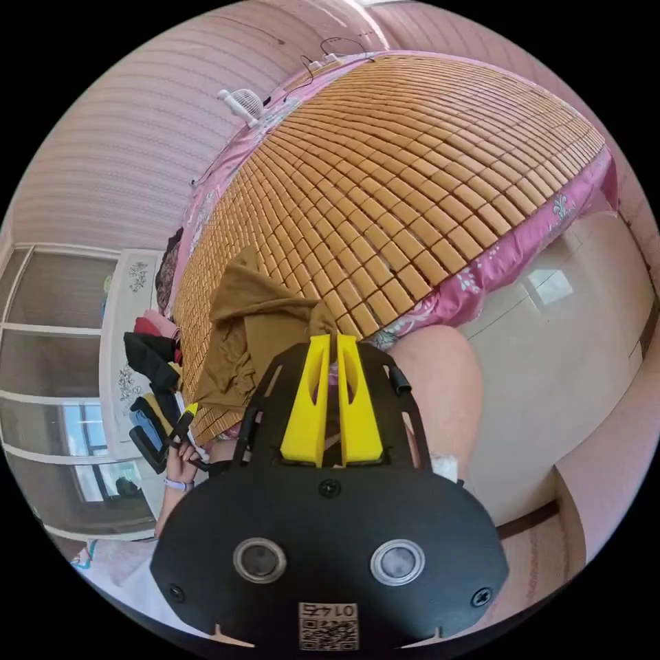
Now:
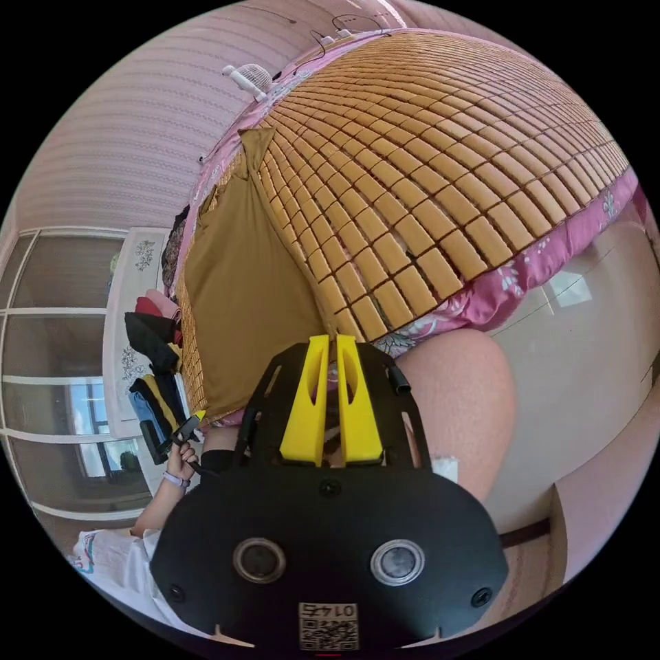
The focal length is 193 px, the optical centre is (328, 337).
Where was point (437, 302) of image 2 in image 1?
[414, 303]
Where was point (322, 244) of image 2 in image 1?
[324, 266]
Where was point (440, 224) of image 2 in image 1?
[413, 247]
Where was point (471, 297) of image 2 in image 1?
[439, 298]
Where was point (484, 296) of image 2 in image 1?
[449, 296]
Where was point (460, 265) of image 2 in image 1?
[428, 275]
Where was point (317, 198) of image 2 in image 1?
[318, 227]
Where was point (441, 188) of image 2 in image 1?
[414, 219]
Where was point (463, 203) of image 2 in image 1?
[428, 231]
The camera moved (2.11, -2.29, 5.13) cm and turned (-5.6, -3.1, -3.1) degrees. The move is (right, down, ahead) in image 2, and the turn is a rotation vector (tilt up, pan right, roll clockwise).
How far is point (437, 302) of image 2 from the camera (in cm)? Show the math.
In image 1: (414, 303)
Lens distortion: too large to triangulate
Estimated depth ≈ 13.4 cm
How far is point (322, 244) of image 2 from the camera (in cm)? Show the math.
In image 1: (324, 266)
Lens distortion: small
Corrected for the turn = (324, 266) rotated by (5.6, 3.1, 3.1) degrees = (339, 244)
Shift in x = 339 − 322 = 17 px
Pixels from centre = 339 − 328 = 11 px
Depth = (focal length × move right − pixels from centre × move ahead) / shift = (193 × 2.11 − 11 × 5.13) / 17 = (407.23 − 56.43) / 17 = 350.8 / 17 = 20.6 cm
